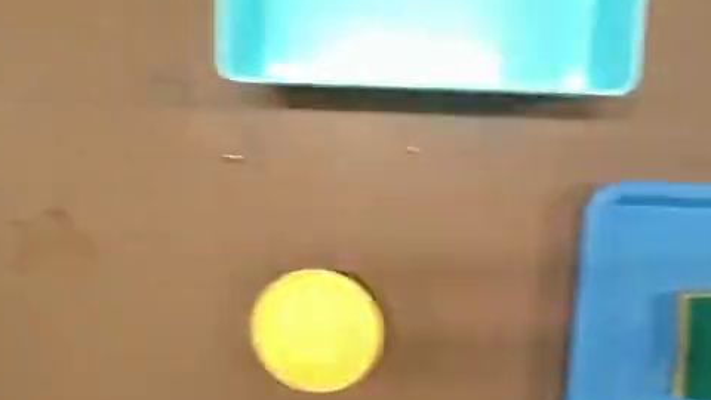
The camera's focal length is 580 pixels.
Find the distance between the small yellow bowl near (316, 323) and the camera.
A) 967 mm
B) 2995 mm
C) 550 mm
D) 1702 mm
C
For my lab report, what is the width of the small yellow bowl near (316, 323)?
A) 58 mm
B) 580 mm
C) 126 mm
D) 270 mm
C
